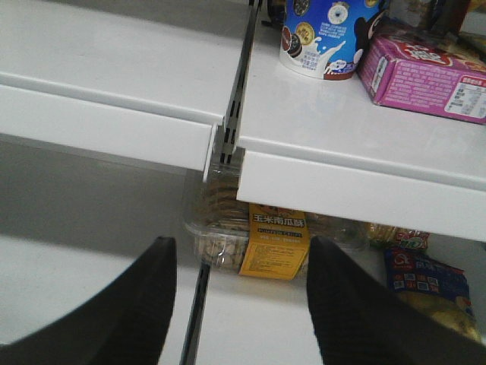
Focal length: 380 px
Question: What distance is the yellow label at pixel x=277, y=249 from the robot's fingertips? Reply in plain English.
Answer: From the fingertips, the distance to the yellow label at pixel x=277, y=249 comes to 337 mm.

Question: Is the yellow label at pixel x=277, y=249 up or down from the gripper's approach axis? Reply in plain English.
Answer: For pointing at the yellow label at pixel x=277, y=249, the required vertical shift in gripper coordinates is down.

